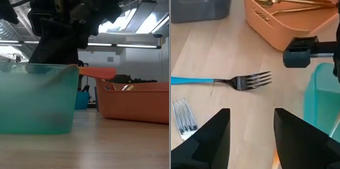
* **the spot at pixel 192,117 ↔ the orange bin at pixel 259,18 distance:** 19 cm.
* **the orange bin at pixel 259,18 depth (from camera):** 36 cm.
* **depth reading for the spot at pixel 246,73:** 37 cm.
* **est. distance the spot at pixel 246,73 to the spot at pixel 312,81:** 11 cm.
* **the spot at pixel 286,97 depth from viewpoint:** 36 cm.
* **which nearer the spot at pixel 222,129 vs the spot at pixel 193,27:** The spot at pixel 222,129.
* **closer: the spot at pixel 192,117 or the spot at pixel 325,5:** The spot at pixel 192,117.
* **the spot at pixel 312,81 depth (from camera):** 33 cm.
